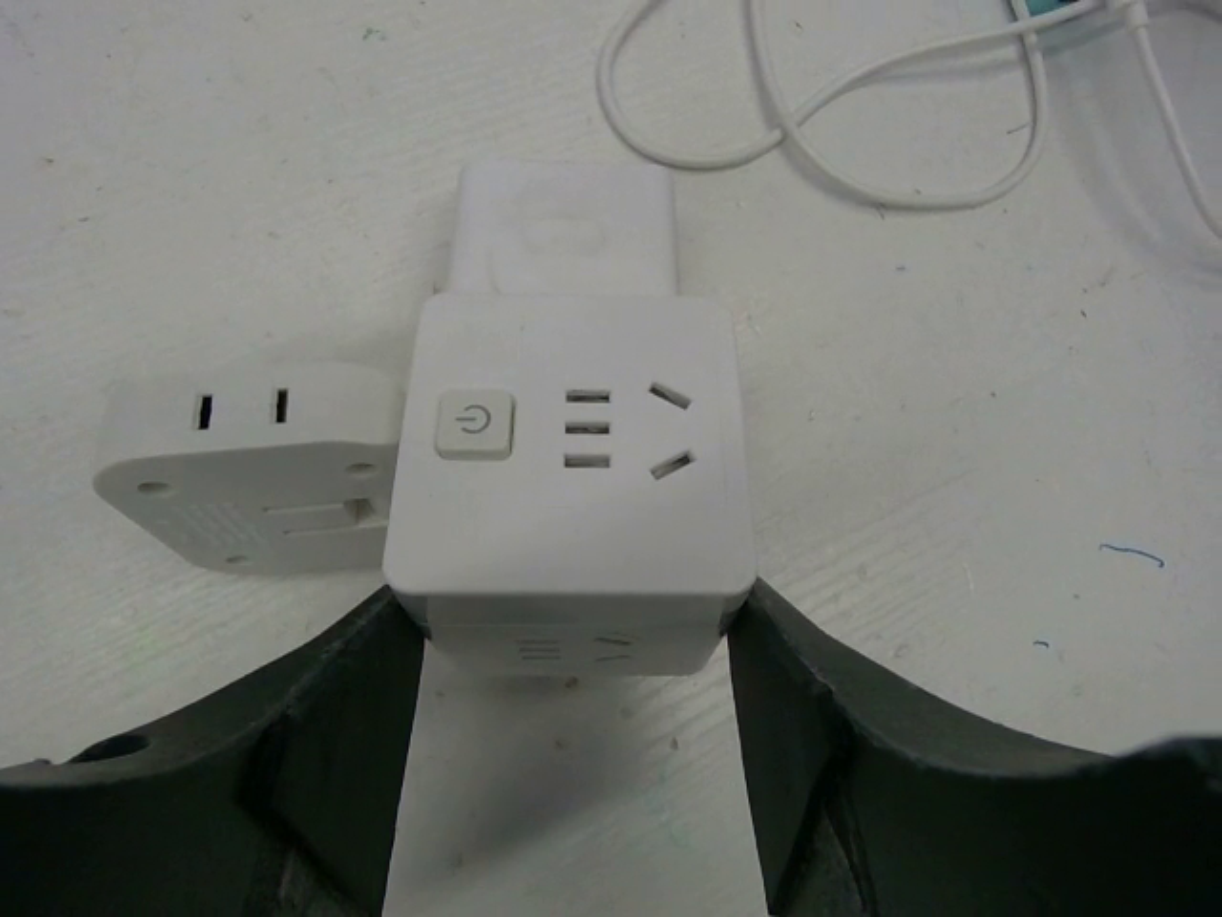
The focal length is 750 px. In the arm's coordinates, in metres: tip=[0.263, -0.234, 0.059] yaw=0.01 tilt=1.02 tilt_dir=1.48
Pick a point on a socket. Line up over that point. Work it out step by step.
Socket: at (564, 470)
Spot straight below the gripper: (582, 587)
Offset right in the image ≈ -0.008 m
Offset up in the image ≈ 0.018 m
Image right, in the arm's axes = (cos(yaw), sin(yaw)) = (cos(0.01), sin(0.01)) = (1.000, 0.010)
Image up, in the arm's axes = (-sin(yaw), cos(yaw)) = (-0.010, 1.000)
Move = offset right · image right + offset up · image up = -0.008 · (1.000, 0.010) + 0.018 · (-0.010, 1.000) = (-0.008, 0.018) m
Goal = tip + move = (0.263, -0.234) + (-0.008, 0.018) = (0.255, -0.216) m
Length of the move = √((-0.008)² + 0.018²) = 0.01970 m
Lined up already (within 0.02 m)? 0.01970 < 0.02, so yes
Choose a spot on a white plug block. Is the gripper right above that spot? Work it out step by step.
White plug block: at (568, 226)
Spot straight below the gripper: (582, 587)
Offset right in the image ≈ -0.004 m
Offset up in the image ≈ 0.083 m
Image right, in the arm's axes = (cos(yaw), sin(yaw)) = (cos(0.01), sin(0.01)) = (1.000, 0.010)
Image up, in the arm's axes = (-sin(yaw), cos(yaw)) = (-0.010, 1.000)
Move = offset right · image right + offset up · image up = -0.004 · (1.000, 0.010) + 0.083 · (-0.010, 1.000) = (-0.005, 0.083) m
Goal = tip + move = (0.263, -0.234) + (-0.005, 0.083) = (0.258, -0.151) m
Length of the move = √((-0.005)² + 0.083²) = 0.083 m
Lined up (within 0.02 m)? 0.083 ≥ 0.02, so no
